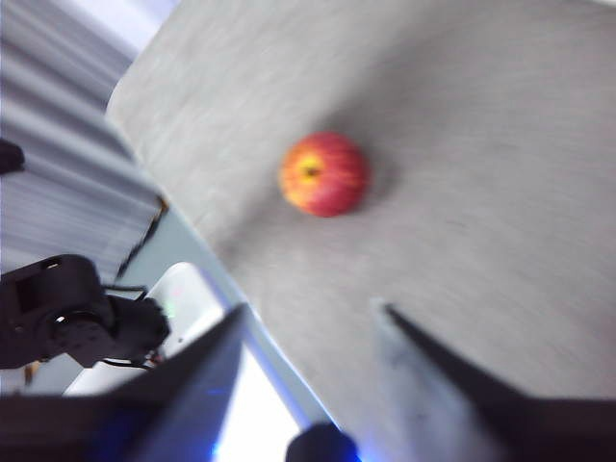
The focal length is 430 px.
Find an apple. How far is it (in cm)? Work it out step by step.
Pixel: (324, 173)
Endpoints: (294, 145), (356, 207)
Size in the image = sqrt((356 - 294)**2 + (207 - 145)**2) = 88 px
Physical size ~ 7.6 cm
Distance = focal length * physical size / size in the image = 430 * 7.6 / 88 = 37.1 cm
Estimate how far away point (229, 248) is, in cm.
45.7
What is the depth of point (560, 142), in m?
0.324
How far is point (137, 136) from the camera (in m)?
0.606
